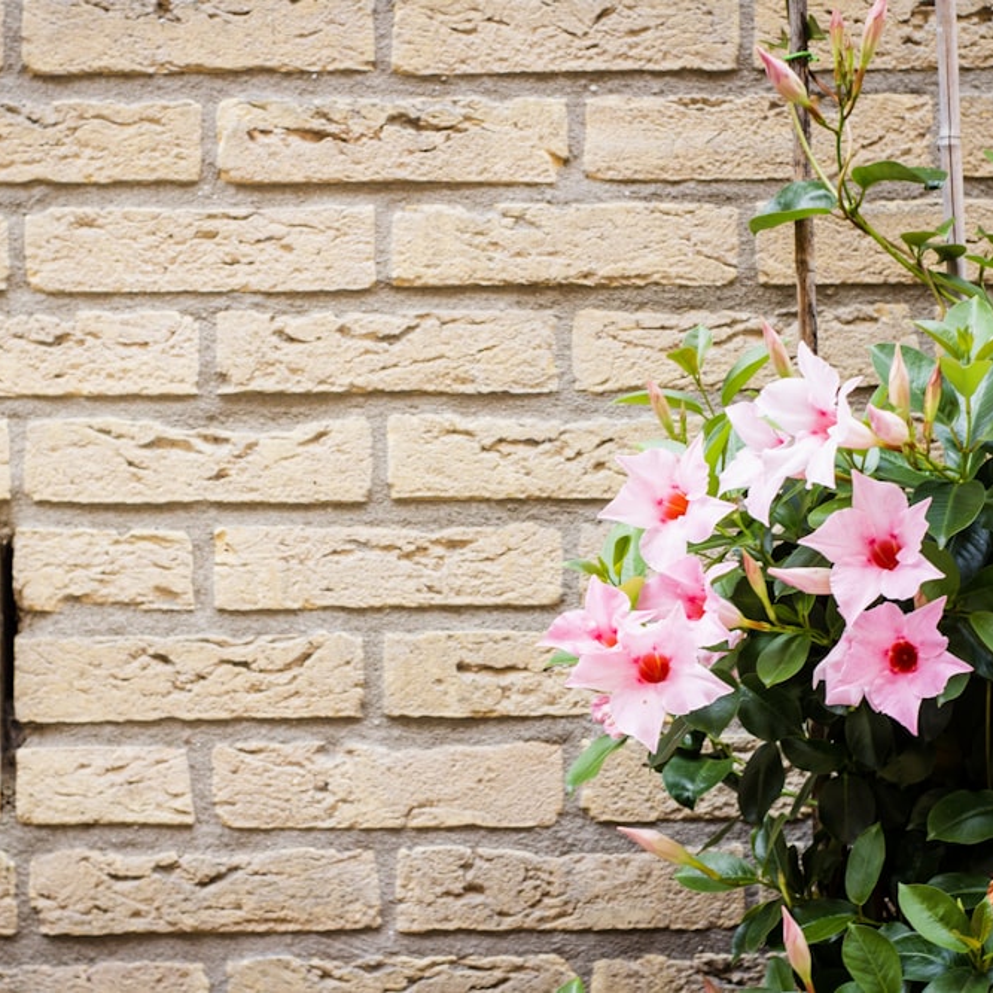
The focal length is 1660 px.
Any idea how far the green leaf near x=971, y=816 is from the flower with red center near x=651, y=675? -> 16.9 centimetres
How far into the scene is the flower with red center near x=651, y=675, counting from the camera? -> 78.2 centimetres
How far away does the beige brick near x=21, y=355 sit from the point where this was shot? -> 107.7 centimetres
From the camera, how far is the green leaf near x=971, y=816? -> 79.4 centimetres
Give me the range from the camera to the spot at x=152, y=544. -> 107.9 centimetres
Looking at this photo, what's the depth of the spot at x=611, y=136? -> 108.1 centimetres
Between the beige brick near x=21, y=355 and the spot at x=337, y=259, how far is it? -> 21.3 centimetres
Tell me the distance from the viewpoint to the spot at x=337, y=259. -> 107.9 centimetres
